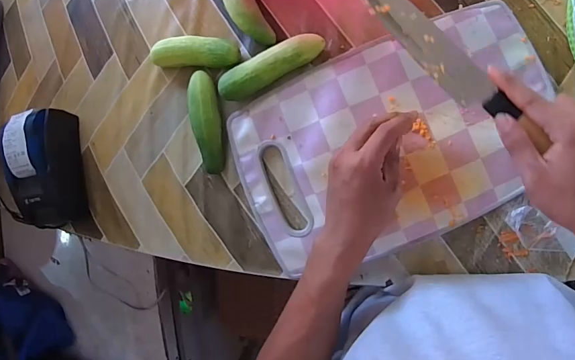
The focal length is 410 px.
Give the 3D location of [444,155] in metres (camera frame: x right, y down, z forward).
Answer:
(0.167, -0.024, 0.419)

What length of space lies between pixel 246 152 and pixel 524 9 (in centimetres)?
36.9

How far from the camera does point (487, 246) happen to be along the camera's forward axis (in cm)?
41.7

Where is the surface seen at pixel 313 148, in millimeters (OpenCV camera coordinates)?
(29, -35, 458)

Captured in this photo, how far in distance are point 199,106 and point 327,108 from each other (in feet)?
0.486

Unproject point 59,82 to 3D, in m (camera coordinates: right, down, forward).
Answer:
(-0.377, -0.131, 0.584)

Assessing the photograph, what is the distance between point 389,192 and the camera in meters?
0.373

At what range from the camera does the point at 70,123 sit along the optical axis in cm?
54.7

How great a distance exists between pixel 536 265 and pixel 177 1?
1.854 feet

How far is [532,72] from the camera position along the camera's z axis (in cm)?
38.2

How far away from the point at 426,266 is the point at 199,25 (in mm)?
406

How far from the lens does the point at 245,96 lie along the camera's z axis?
473 mm

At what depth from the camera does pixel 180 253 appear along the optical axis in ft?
1.705

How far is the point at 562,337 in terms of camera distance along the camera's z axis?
267 millimetres

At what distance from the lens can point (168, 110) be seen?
520mm

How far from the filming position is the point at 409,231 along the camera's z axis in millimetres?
432

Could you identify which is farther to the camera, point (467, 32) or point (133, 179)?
point (133, 179)

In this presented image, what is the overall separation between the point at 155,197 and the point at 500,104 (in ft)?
1.400

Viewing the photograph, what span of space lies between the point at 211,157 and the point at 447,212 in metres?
0.270
